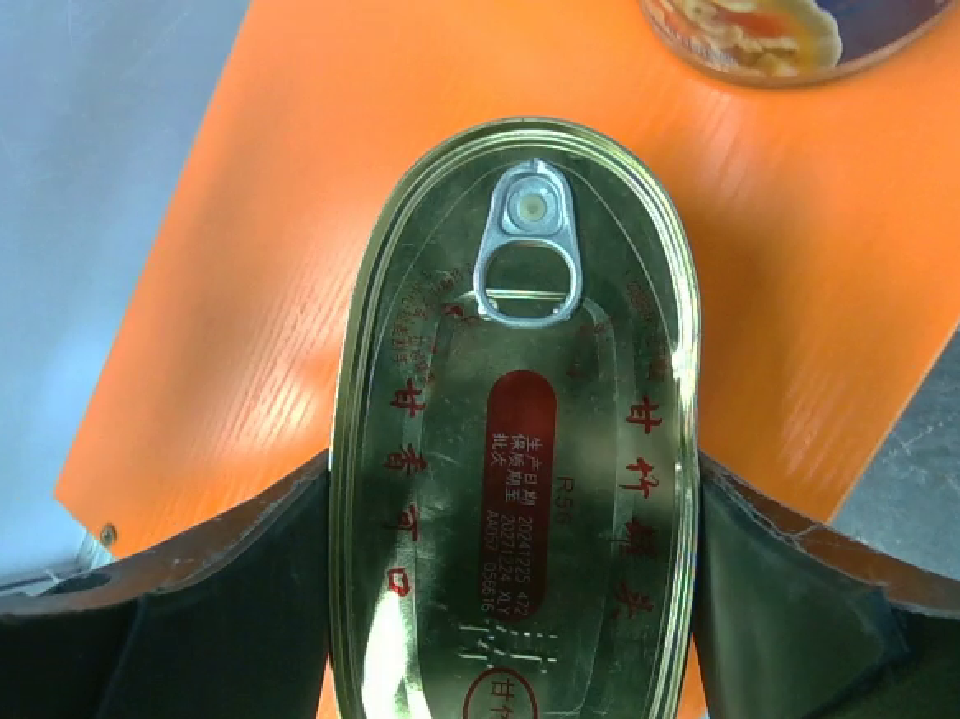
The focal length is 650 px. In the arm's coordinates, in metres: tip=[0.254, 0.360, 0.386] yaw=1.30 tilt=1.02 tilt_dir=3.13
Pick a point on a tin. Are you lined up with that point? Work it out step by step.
Tin: at (514, 445)
Where the gripper would land, going straight down: (512, 469)
Gap right in the picture ≈ 0.010 m
Gap up in the picture ≈ 0.005 m
Picture right, in the arm's axes = (cos(yaw), sin(yaw)) = (cos(1.30), sin(1.30)) = (0.267, 0.964)
Picture up, in the arm's axes = (-sin(yaw), cos(yaw)) = (-0.964, 0.267)
Move = gap right × picture right + gap up × picture up = 0.010 × (0.267, 0.964) + 0.005 × (-0.964, 0.267) = (-0.002, 0.011) m
Goal = tip + move = (0.254, 0.360) + (-0.002, 0.011) = (0.252, 0.371) m
Distance to move = √((-0.002)² + 0.011²) = 0.011 m
Lined up (within 0.02 m)? 0.011 < 0.02, so yes
